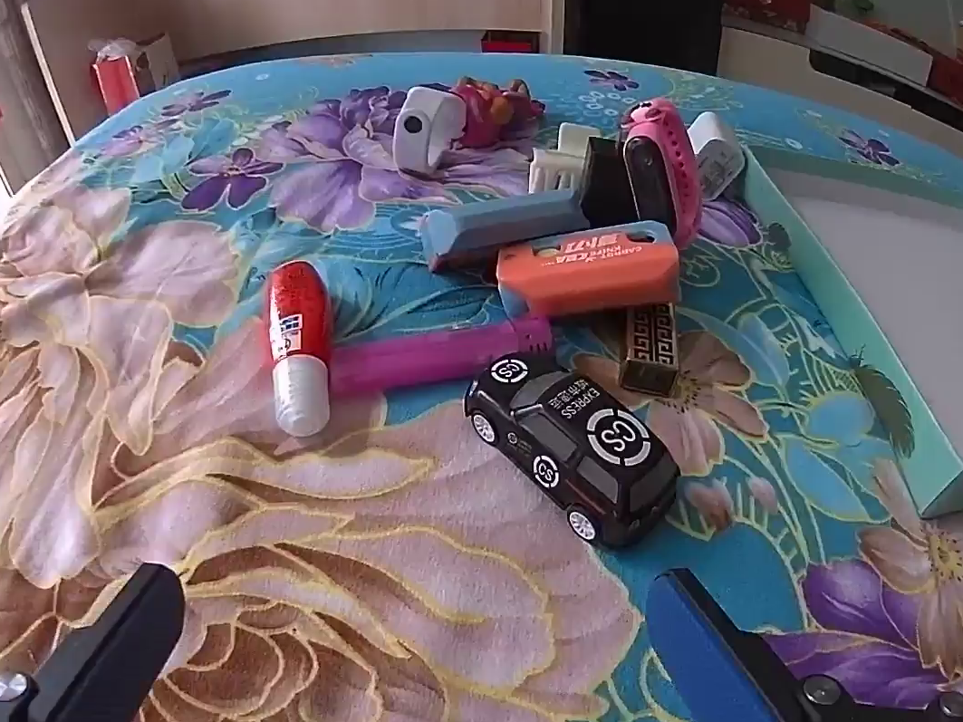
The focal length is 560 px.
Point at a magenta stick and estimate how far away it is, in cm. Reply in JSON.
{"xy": [372, 366], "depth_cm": 19.8}
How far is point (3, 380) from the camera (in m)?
0.220
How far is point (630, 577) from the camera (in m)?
0.147
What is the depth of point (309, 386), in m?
0.188
